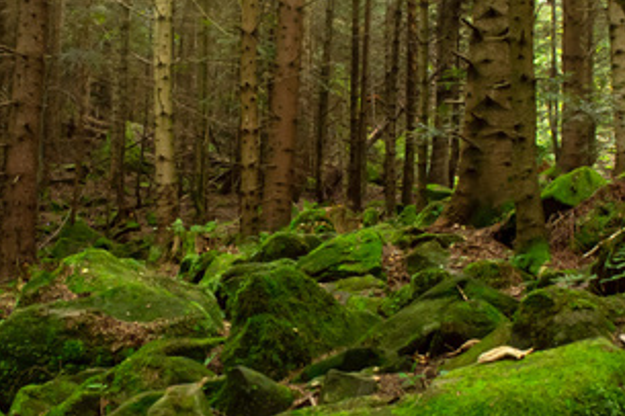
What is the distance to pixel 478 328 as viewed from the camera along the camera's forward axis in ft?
17.0

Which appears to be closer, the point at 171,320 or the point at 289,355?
the point at 289,355

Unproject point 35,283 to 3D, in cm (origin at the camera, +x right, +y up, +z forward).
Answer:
(-277, -76, 756)

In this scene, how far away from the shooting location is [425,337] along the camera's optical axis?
5.19 m

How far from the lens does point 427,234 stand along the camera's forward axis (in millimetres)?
9217

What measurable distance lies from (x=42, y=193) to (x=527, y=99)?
51.5ft

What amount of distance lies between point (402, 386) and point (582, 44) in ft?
42.8

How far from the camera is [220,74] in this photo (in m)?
26.2

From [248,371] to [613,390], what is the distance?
84.5 inches

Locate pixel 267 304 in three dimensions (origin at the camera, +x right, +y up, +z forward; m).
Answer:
(-0.34, -0.70, 5.74)

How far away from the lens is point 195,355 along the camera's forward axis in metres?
6.12

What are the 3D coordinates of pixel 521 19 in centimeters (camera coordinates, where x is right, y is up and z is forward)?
(193, 178, 757)

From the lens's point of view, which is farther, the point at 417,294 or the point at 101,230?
the point at 101,230

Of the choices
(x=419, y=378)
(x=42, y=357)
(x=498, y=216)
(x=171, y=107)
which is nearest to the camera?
(x=419, y=378)

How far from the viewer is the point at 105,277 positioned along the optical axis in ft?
24.3

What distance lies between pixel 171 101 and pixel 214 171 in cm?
1212

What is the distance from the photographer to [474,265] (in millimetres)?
7159

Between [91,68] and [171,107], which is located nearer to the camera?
[171,107]

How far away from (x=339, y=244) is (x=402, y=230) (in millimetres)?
1315

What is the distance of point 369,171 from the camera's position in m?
28.6

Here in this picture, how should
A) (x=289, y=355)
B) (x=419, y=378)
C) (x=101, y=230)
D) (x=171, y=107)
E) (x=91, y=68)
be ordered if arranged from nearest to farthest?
(x=419, y=378)
(x=289, y=355)
(x=171, y=107)
(x=101, y=230)
(x=91, y=68)

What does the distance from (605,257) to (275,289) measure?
226 centimetres

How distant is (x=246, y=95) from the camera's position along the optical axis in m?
12.9
